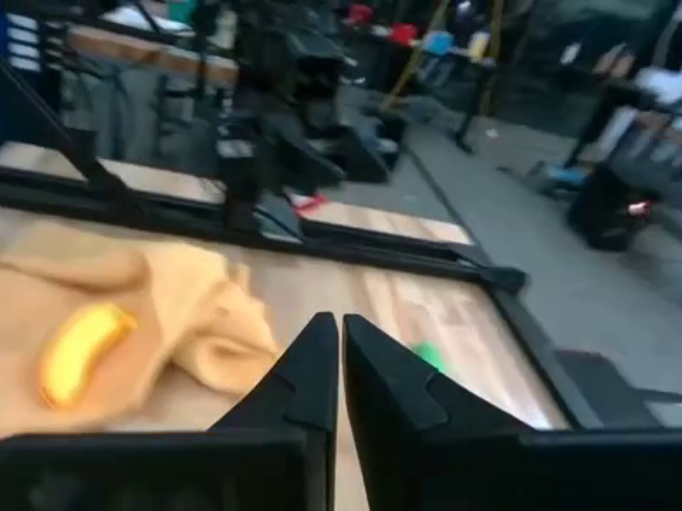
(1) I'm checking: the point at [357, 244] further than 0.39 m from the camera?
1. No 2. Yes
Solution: 2. Yes
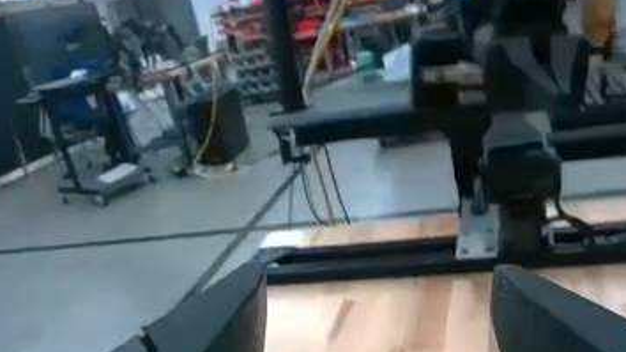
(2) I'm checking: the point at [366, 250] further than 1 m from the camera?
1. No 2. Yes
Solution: 1. No
